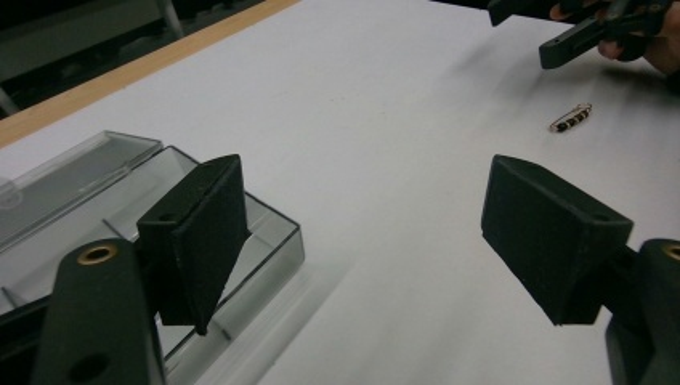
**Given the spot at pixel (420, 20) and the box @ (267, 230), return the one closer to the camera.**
the box @ (267, 230)

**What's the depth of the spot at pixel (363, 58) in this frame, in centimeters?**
Somewhere near 42.1 centimeters.

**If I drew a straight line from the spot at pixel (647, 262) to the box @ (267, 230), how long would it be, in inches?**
Somewhere around 7.3 inches.

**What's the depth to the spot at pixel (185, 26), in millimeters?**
Maybe 1984 millimeters.

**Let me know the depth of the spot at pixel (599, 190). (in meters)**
Roughly 0.256 meters from the viewpoint.

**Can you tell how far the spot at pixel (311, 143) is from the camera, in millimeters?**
Maybe 312 millimeters.

